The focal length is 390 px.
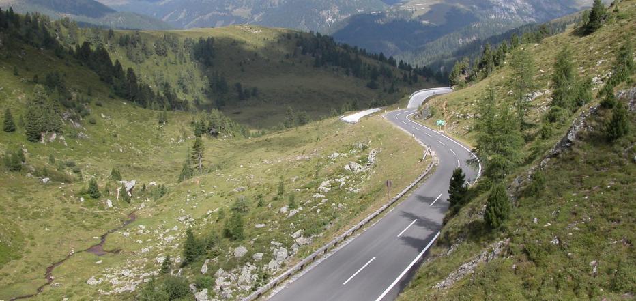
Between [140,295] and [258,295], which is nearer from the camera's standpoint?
[258,295]

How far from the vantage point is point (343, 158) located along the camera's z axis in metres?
63.5

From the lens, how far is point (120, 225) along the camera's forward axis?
60.9 m

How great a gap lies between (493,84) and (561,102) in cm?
3769

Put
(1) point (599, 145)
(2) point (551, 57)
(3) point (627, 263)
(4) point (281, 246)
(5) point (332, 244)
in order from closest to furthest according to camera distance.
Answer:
(3) point (627, 263), (1) point (599, 145), (5) point (332, 244), (4) point (281, 246), (2) point (551, 57)

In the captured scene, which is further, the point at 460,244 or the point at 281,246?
the point at 281,246

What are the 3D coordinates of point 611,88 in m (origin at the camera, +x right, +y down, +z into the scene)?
(16.53, -3.50, 21.97)

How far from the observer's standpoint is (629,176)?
17984 mm

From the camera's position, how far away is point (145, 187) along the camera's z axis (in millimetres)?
79375

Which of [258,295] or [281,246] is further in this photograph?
[281,246]

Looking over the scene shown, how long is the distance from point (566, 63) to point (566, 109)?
961 centimetres

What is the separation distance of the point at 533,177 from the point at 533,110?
132 feet

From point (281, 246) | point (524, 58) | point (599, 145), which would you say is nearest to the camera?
point (599, 145)

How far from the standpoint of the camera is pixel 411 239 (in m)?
29.4

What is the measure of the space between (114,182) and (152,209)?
14.7 m

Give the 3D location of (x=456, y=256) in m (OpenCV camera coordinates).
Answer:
(7.58, 5.77, 21.27)

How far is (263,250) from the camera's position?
34875 mm

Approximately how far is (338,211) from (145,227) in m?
32.8

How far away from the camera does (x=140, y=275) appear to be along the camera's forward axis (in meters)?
42.1

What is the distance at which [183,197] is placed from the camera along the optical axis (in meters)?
66.7

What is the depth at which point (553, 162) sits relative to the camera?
73.7 feet

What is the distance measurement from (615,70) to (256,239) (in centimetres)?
4801

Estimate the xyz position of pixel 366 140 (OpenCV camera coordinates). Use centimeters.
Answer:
(855, -182, 6925)
